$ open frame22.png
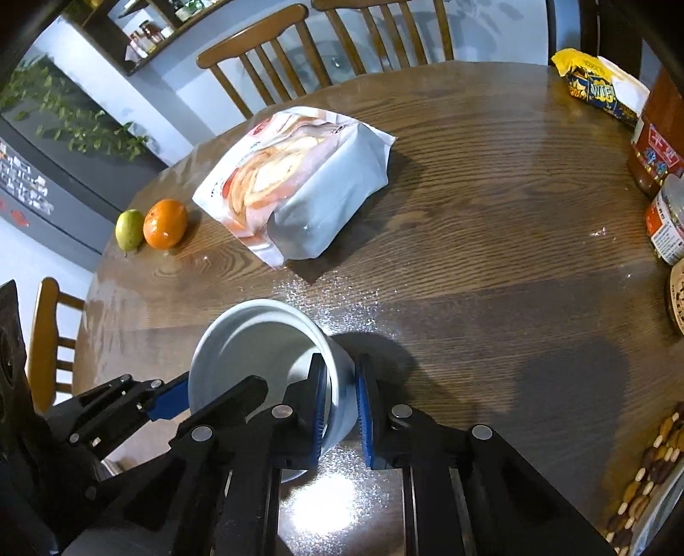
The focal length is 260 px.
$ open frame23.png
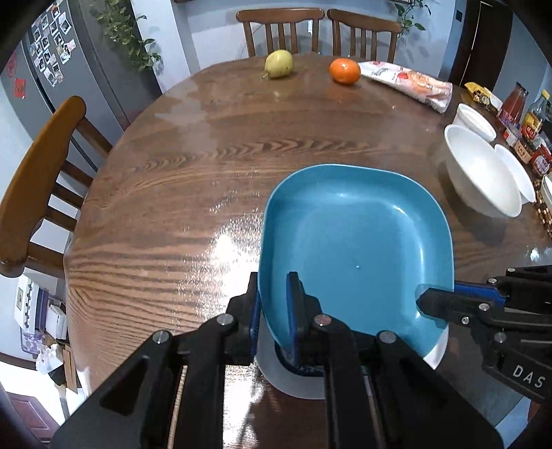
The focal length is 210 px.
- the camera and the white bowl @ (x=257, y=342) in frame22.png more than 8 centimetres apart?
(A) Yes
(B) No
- A
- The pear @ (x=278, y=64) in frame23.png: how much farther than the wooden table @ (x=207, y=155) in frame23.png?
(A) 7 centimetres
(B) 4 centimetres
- A
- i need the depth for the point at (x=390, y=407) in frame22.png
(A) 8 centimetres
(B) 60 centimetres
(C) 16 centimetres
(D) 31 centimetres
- A
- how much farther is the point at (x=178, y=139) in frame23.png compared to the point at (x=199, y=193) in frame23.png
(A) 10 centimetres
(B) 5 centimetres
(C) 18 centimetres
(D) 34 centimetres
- B
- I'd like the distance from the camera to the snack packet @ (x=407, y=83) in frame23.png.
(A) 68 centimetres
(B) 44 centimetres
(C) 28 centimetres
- C
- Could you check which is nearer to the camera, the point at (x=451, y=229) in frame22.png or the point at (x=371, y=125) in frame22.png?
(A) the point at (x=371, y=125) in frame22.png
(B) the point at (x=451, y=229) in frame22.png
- B
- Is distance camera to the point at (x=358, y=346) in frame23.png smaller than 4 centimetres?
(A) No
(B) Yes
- A
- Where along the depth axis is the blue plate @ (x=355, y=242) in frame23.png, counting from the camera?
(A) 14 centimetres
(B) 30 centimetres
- A
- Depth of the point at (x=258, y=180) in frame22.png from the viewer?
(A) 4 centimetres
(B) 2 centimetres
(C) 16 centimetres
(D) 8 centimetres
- C
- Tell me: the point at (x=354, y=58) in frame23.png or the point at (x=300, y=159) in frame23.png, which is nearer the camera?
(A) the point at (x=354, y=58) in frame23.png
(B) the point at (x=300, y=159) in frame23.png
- B
